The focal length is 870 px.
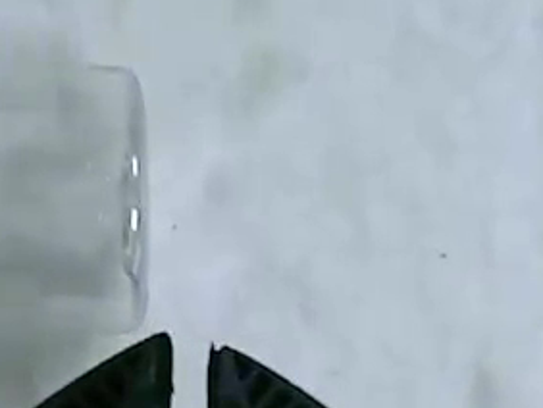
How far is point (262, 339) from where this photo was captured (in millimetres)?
165

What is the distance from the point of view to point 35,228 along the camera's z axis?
0.160m

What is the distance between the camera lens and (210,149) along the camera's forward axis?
0.172 metres

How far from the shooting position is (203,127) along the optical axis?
0.172 m

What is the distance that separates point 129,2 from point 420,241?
0.075m

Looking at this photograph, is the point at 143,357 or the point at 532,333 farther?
the point at 532,333

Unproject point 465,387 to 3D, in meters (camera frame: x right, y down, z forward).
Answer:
(0.039, 0.037, 0.173)

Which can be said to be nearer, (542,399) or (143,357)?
(143,357)

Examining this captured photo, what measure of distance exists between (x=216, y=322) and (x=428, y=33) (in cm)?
7.7

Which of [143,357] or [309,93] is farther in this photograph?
[309,93]

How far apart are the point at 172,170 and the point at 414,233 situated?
5.1cm

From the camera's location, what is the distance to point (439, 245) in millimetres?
179

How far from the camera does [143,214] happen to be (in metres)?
0.165

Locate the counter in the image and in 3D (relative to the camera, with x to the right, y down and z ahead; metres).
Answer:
[528,104], at (0.055, -0.021, 0.191)

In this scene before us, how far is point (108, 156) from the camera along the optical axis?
0.166m

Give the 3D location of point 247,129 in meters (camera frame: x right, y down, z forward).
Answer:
(-0.005, -0.015, 0.175)

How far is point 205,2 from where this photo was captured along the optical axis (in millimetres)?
179

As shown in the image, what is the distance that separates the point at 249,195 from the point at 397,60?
44 mm
